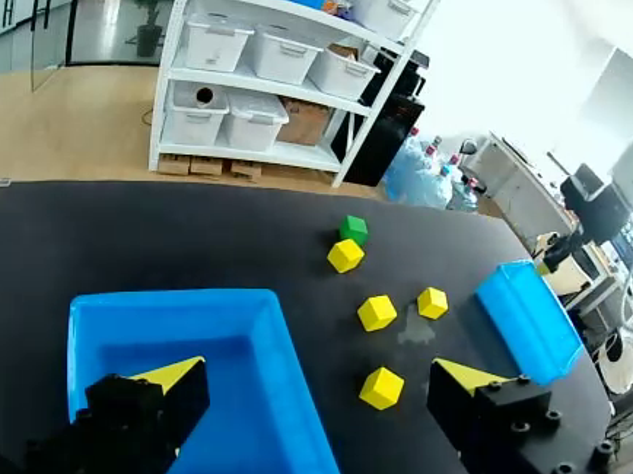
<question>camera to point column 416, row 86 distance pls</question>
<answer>approximately 167 cm</answer>
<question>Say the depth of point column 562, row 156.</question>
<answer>approximately 266 cm</answer>
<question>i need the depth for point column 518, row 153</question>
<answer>approximately 228 cm</answer>
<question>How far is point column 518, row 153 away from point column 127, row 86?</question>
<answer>approximately 336 cm</answer>
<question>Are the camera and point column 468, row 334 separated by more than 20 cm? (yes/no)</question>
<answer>yes</answer>
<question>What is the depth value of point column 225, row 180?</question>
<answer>approximately 157 cm</answer>
